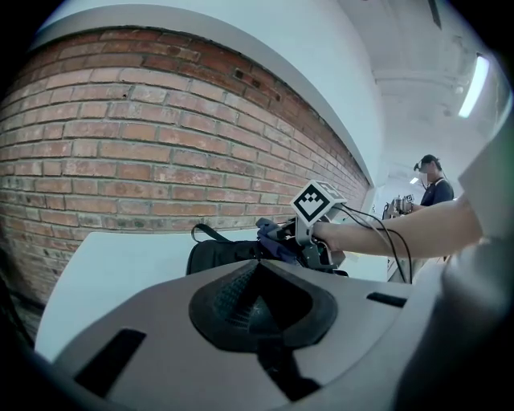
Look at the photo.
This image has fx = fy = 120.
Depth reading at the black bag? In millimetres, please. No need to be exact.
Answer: 209
